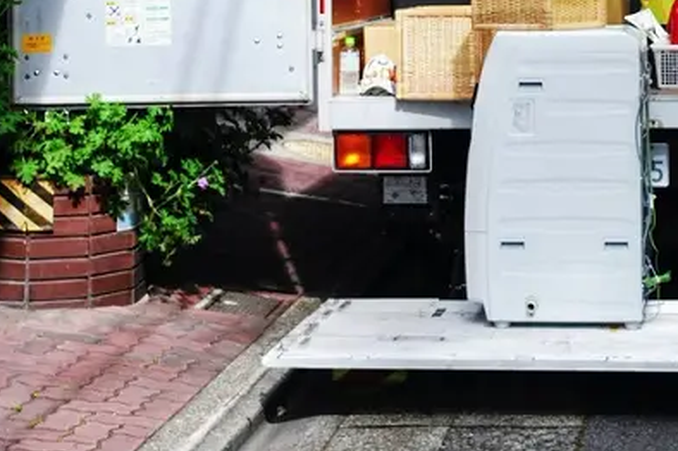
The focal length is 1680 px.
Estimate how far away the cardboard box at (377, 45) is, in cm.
686.3
